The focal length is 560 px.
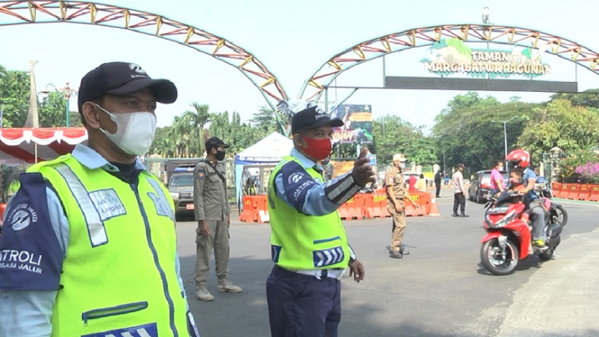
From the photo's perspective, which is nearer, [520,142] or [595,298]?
[595,298]

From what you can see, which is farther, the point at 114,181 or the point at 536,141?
the point at 536,141

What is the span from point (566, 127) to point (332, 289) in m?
36.9

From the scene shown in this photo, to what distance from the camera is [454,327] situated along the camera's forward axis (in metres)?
5.42

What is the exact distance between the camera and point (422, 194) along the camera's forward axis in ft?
61.7

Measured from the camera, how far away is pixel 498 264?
7957 mm

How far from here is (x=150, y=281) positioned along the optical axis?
1.81 meters

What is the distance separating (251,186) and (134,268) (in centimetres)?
2496

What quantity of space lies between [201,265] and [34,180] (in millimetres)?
5167

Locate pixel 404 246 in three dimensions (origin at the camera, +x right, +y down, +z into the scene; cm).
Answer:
(209, 155, 1107)

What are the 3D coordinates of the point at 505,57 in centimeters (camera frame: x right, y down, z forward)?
(935, -504, 2525)

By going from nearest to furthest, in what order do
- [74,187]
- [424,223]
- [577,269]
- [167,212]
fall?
[74,187] → [167,212] → [577,269] → [424,223]

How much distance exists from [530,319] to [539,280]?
6.97 ft

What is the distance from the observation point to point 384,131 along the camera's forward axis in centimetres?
7575

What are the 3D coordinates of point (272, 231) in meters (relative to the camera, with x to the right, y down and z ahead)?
(-0.17, 0.39, 3.43)

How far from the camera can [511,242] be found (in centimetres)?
803

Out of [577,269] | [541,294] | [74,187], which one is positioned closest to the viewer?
[74,187]

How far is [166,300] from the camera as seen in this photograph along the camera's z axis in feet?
6.09

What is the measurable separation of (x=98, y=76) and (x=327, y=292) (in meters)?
1.80

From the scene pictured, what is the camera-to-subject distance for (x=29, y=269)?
1583mm

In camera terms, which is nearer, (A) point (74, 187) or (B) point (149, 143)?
(A) point (74, 187)

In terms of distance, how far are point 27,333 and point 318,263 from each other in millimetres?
1770

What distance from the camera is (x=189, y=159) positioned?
84.6 ft
